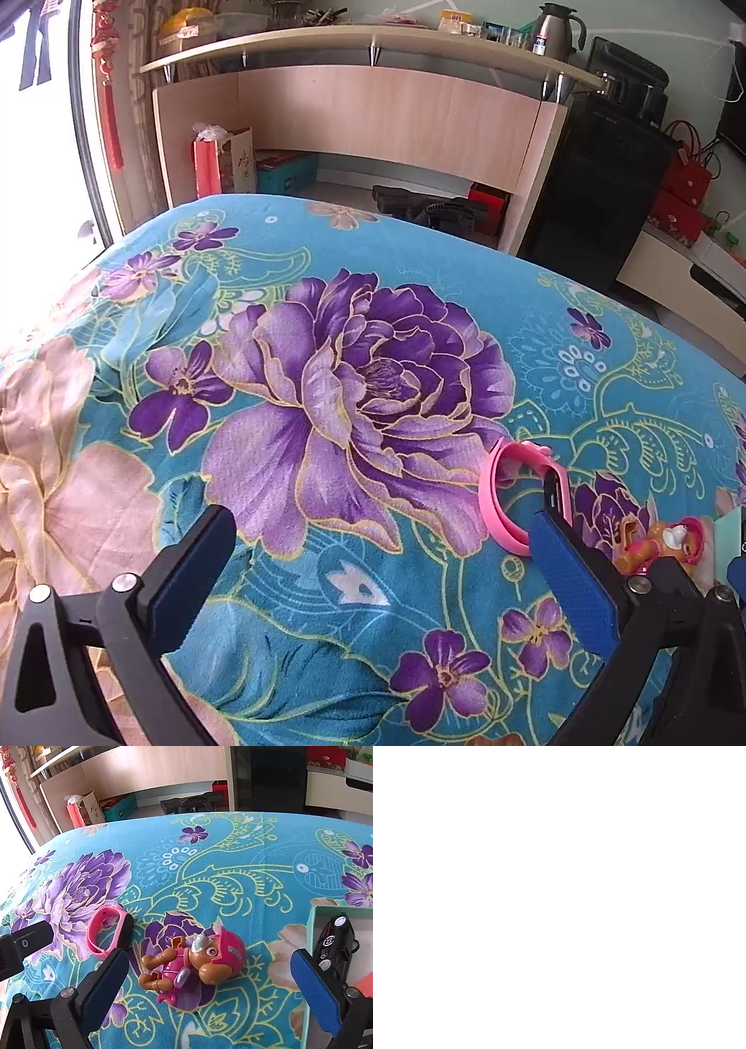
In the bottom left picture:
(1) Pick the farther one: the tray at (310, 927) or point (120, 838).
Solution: point (120, 838)
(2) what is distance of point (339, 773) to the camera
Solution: approx. 0.757 m
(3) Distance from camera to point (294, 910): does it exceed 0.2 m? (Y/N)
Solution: N
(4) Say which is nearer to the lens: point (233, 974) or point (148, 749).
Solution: point (233, 974)
